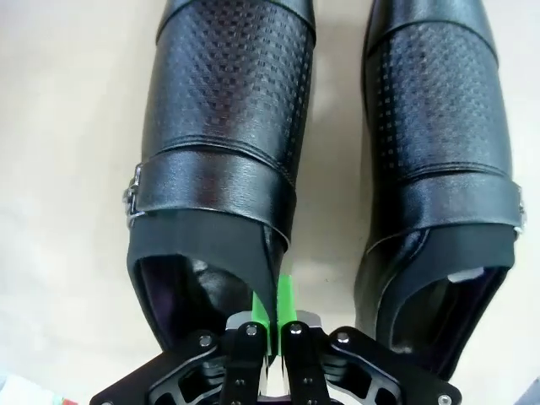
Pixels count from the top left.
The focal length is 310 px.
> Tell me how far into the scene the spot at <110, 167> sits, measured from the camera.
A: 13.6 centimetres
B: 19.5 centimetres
B
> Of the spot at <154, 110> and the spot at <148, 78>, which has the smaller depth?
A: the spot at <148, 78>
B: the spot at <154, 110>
B
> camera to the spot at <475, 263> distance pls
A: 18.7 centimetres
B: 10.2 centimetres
B
